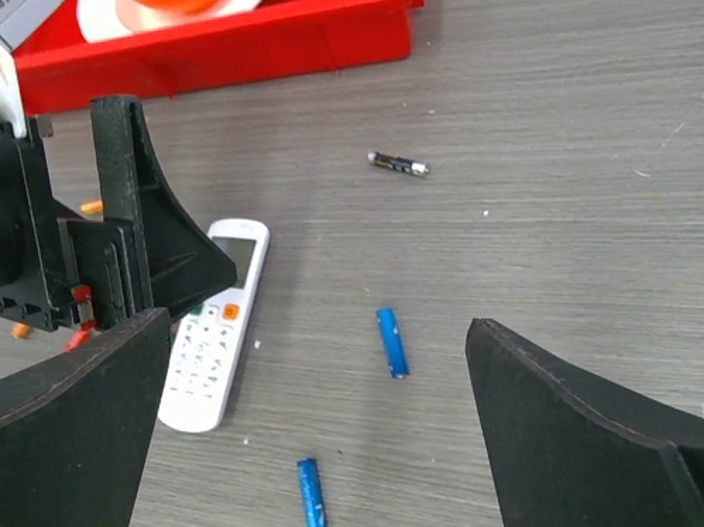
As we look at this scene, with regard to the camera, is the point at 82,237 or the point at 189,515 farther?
the point at 189,515

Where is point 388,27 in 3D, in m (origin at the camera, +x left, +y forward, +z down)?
(-0.025, 0.384, -0.164)

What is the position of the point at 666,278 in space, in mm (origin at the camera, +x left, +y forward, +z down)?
(-178, 319, 8)

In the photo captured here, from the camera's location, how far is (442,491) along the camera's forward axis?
1.005 ft

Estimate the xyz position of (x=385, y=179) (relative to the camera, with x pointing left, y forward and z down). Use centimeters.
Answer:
(-2.3, 38.8, -5.9)

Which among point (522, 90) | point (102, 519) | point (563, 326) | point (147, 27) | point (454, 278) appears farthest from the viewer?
point (147, 27)

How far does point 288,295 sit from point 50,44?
1.295ft

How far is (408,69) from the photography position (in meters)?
0.418

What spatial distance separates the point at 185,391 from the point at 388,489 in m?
0.137

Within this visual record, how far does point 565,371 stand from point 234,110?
39.5 centimetres

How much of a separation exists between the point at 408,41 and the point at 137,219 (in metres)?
0.268

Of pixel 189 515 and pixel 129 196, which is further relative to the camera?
pixel 189 515

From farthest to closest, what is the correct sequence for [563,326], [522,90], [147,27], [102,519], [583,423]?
1. [147,27]
2. [522,90]
3. [563,326]
4. [102,519]
5. [583,423]

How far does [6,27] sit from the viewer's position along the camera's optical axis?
206mm

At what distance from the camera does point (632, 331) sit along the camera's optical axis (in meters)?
0.313

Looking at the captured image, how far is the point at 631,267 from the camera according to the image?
32.6cm

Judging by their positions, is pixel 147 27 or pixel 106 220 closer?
pixel 106 220

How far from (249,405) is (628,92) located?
12.60 inches

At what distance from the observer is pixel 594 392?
0.311ft

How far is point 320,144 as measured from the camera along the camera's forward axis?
41.3 cm

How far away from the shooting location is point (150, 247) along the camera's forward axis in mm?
245

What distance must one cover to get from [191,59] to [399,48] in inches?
6.25

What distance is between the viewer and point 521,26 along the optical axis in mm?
407
